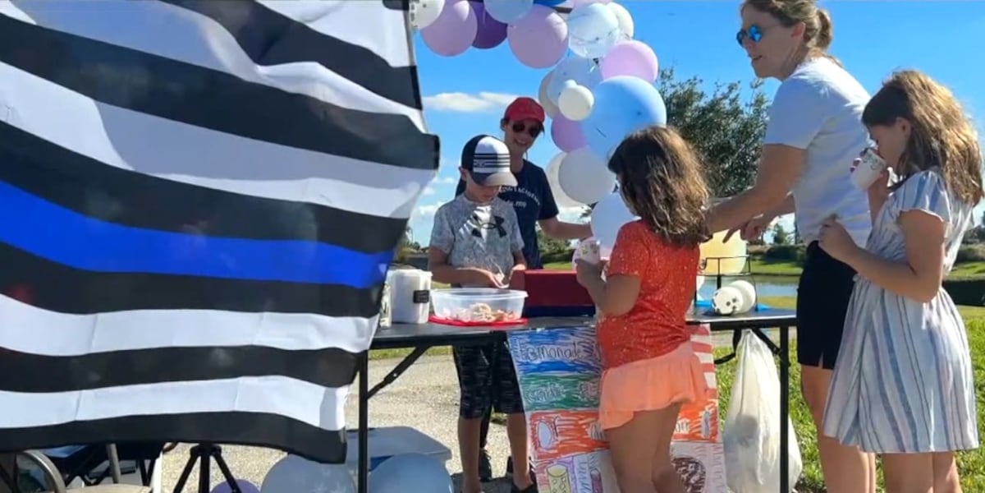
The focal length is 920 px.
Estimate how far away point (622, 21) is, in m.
4.793
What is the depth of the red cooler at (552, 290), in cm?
350.2
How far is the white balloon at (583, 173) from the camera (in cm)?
455.1
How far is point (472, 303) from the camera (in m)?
3.232
